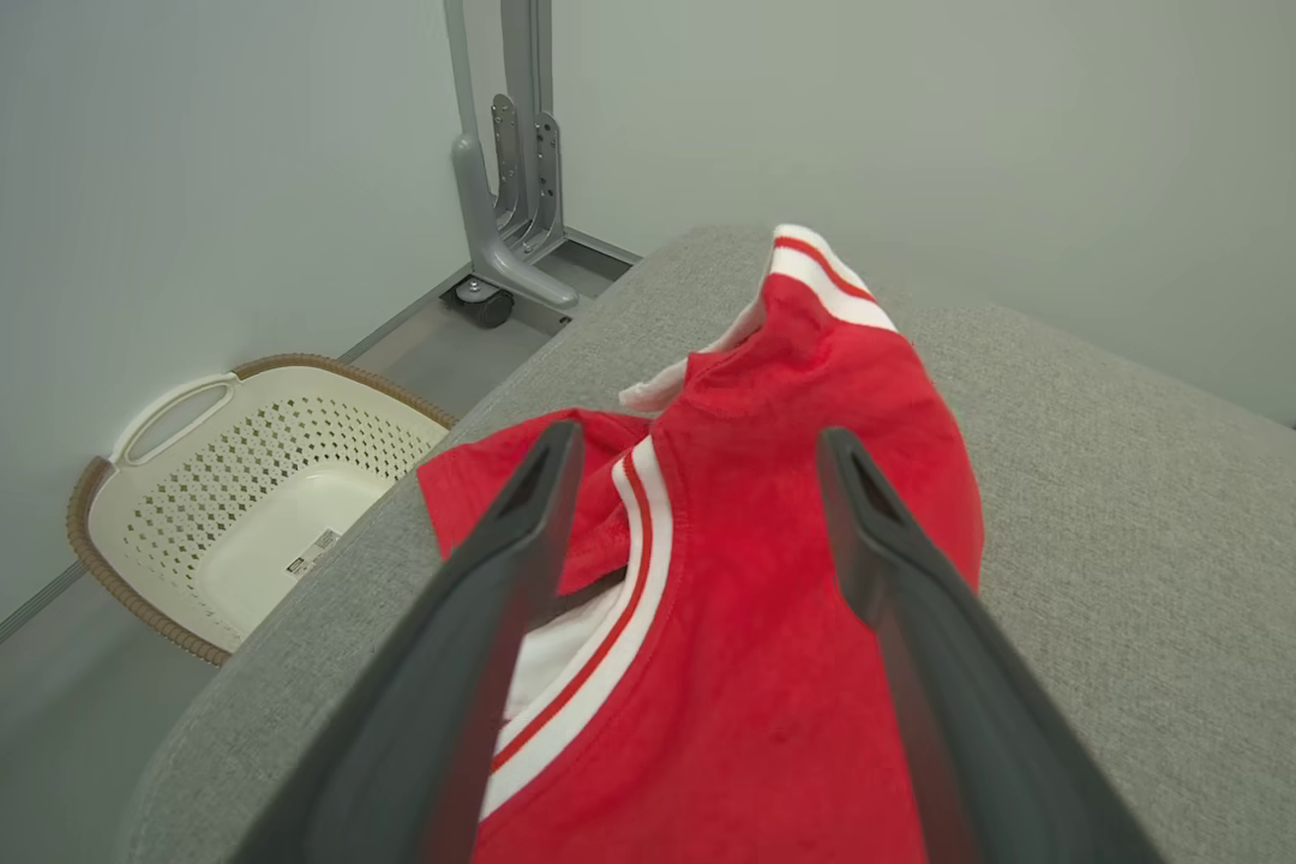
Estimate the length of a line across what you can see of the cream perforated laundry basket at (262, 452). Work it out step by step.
Actual size ≈ 24.2 cm
Edge pixels: (119, 601), (348, 365)
Apparent size = √((348 - 119)² + (601 - 365)²) = 329 px
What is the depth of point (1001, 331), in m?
0.326
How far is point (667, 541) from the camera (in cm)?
17.0
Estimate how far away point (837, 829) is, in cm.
14.4
